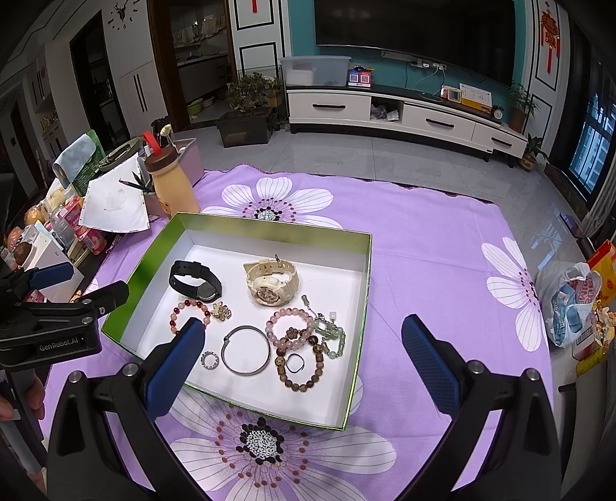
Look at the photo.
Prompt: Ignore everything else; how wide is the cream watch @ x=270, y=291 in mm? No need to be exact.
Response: 59 millimetres

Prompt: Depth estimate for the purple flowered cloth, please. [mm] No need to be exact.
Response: 320 millimetres

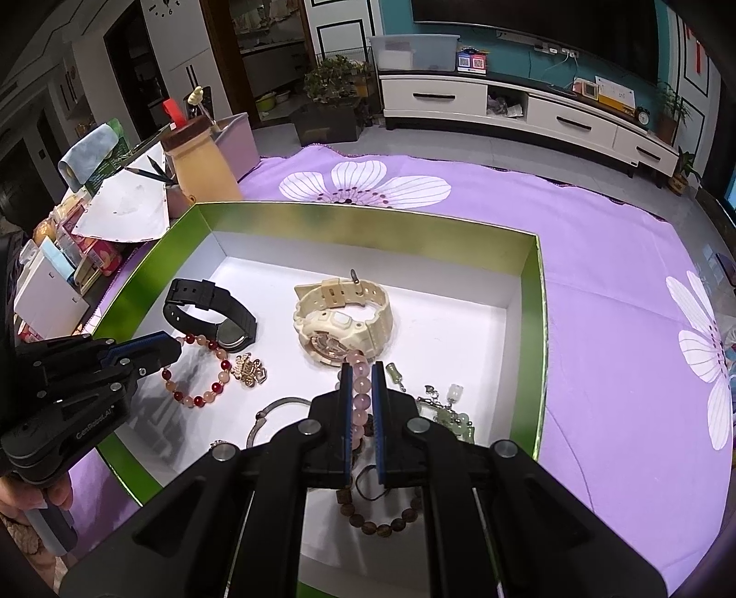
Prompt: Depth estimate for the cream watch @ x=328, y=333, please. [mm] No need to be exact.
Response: 158 millimetres

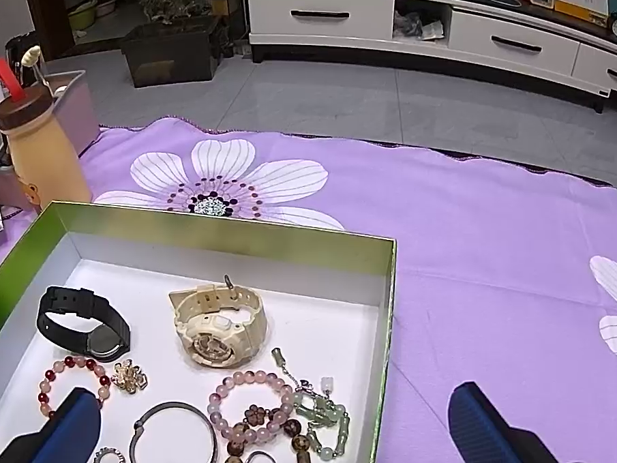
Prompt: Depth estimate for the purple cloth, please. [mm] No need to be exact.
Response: 327 millimetres

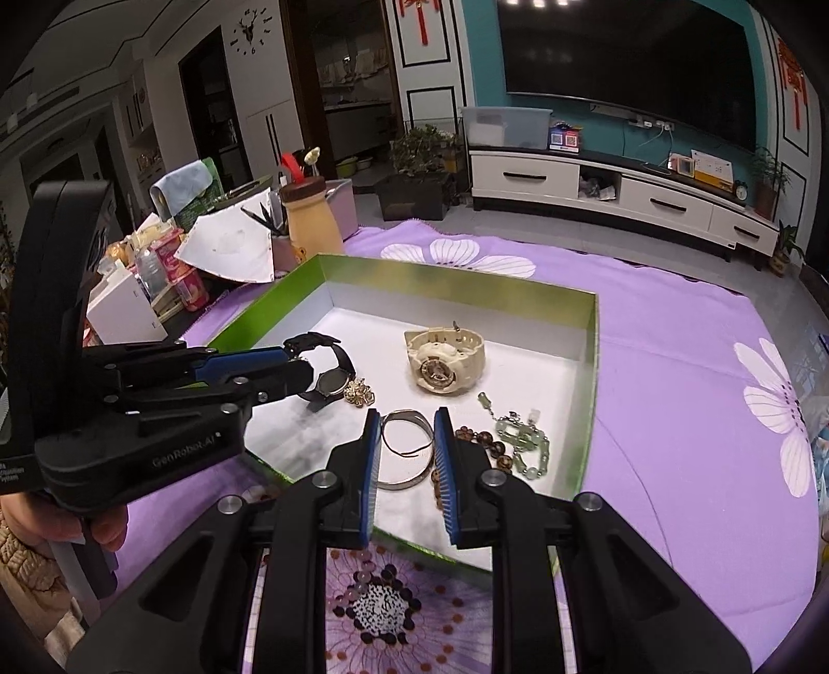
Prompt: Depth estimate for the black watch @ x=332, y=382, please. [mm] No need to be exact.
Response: 272 millimetres

